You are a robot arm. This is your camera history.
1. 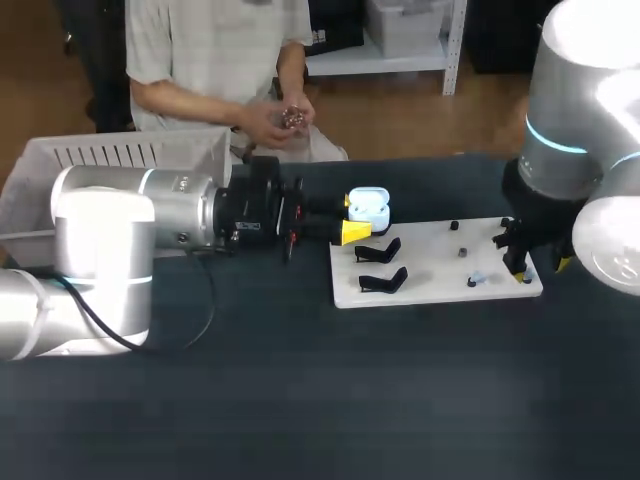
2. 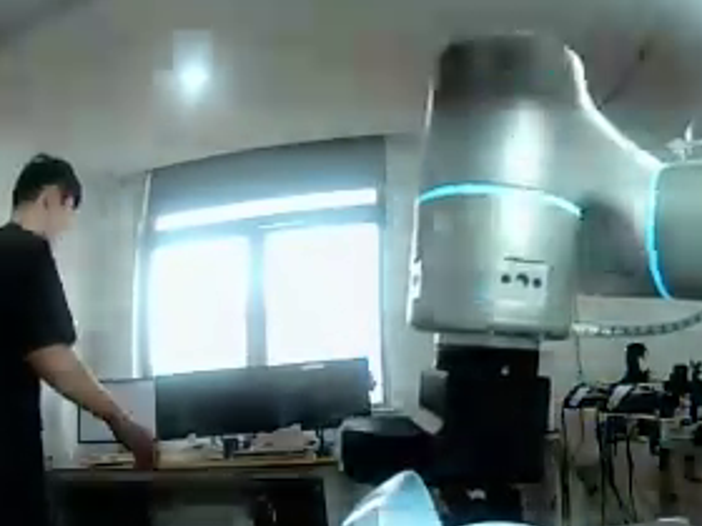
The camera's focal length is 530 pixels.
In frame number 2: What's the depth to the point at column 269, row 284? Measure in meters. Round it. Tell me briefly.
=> It's roughly 3.2 meters from the lens.
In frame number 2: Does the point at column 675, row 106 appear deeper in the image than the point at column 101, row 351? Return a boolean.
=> false
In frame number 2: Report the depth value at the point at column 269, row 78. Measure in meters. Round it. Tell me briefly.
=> Close to 2.6 meters.
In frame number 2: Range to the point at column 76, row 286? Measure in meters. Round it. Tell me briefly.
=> It's roughly 3.0 meters from the lens.
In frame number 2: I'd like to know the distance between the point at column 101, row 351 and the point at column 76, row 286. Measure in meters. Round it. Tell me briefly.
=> About 0.4 meters.
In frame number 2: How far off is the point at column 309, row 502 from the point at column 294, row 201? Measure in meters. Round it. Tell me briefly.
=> I'd say 1.8 meters.
